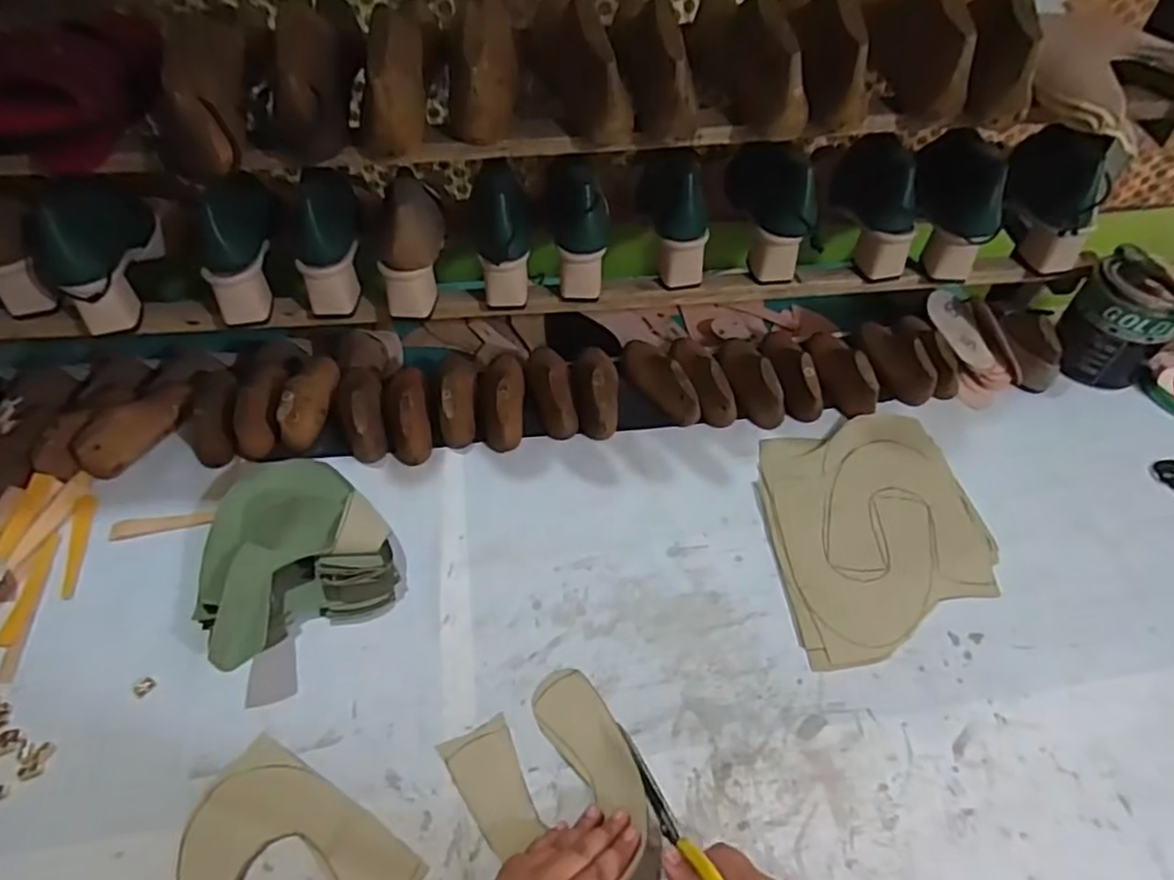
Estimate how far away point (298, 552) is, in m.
0.625
